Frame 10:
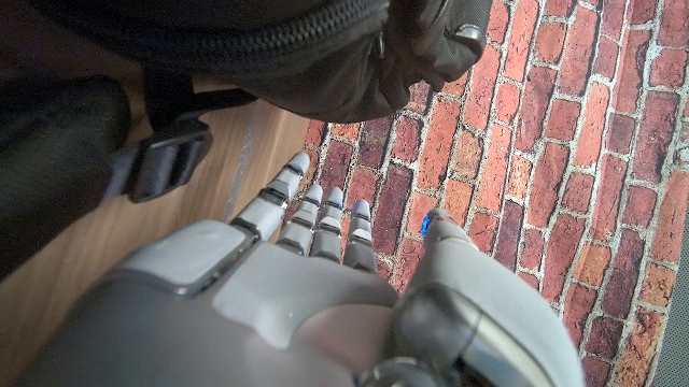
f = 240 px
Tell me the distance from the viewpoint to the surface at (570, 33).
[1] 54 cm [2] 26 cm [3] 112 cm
1
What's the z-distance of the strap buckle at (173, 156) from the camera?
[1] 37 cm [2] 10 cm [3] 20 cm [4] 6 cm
2
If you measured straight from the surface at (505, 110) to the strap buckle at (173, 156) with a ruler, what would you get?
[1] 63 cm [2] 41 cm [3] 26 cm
1
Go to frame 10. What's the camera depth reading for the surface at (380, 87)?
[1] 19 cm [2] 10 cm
1
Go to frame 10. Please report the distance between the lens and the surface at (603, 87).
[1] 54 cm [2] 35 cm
1
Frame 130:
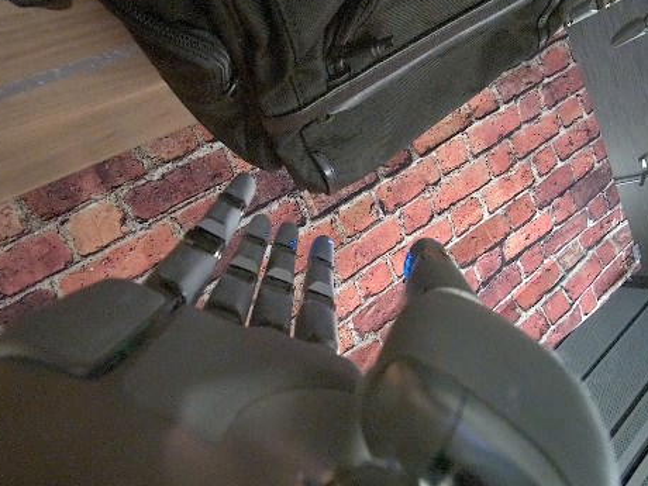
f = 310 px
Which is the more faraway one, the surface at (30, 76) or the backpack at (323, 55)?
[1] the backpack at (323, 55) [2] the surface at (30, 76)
2
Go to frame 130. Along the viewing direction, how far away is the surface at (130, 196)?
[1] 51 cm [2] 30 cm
1
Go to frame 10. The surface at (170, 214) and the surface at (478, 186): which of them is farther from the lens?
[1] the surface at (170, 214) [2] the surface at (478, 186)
2
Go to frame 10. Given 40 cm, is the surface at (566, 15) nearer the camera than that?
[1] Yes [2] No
2
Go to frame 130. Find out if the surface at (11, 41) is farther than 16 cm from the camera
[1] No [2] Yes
2
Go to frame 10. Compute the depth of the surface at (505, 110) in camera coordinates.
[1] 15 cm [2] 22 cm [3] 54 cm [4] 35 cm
3
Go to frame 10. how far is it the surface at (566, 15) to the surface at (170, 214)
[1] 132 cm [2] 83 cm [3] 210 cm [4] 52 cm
2
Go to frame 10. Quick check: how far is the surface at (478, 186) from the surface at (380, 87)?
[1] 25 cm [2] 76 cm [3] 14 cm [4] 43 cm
4
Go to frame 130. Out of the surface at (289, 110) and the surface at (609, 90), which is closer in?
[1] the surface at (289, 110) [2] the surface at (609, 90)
1
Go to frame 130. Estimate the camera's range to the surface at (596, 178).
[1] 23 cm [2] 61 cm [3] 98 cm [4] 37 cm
3
